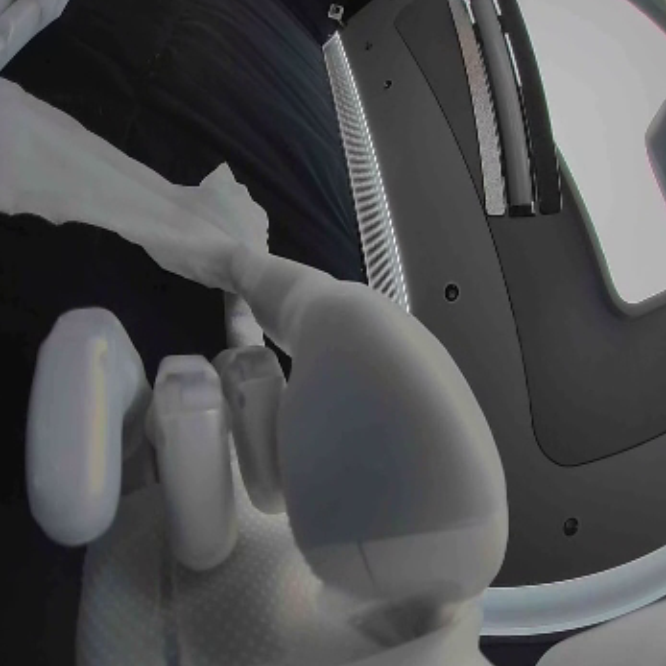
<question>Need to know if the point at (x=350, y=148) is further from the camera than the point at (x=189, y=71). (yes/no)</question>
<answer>yes</answer>
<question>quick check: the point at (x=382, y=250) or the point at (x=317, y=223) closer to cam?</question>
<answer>the point at (x=317, y=223)</answer>
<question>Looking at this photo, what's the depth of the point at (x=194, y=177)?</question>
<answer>~0.7 metres</answer>
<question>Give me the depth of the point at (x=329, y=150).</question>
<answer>~1.6 metres</answer>
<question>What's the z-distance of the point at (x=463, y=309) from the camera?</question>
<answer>~1.2 metres</answer>
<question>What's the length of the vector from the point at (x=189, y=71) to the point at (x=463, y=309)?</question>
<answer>~1.5 metres</answer>
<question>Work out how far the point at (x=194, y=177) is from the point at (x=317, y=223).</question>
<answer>~0.7 metres</answer>
